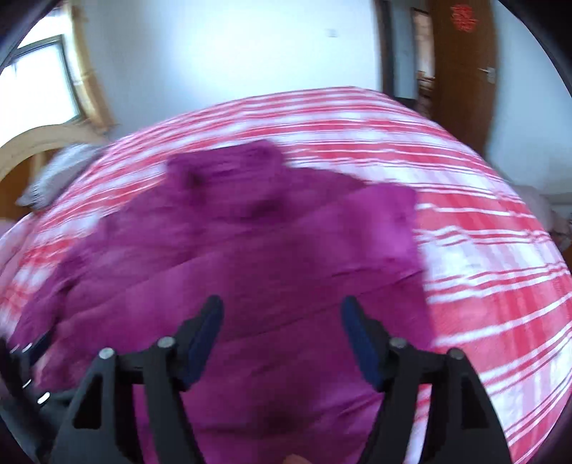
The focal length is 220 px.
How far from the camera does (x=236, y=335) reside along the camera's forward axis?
5.63 inches

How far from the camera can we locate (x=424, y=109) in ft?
8.335

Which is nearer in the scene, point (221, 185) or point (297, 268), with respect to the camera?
point (297, 268)

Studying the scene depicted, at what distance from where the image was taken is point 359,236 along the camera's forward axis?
16.6 centimetres

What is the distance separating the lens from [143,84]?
1.403m

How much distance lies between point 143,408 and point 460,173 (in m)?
0.514

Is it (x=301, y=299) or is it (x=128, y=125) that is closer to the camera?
(x=301, y=299)

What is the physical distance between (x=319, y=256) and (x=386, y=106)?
66.2 centimetres

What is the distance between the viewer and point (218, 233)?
0.225 metres

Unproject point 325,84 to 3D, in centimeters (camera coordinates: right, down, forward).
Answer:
(41.7, -145.6, 157.2)

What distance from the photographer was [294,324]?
0.143m

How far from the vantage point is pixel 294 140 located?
40.8 cm

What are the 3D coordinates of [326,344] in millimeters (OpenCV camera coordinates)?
(31, 66, 130)

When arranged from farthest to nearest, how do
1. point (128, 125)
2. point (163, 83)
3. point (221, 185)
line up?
point (128, 125) > point (163, 83) > point (221, 185)

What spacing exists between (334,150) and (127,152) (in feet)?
2.701

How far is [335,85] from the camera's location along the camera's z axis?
1.576 metres

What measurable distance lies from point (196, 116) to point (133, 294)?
36.62 inches

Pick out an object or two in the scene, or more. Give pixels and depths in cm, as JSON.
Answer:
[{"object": "jacket", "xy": [250, 242], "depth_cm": 19.4}]
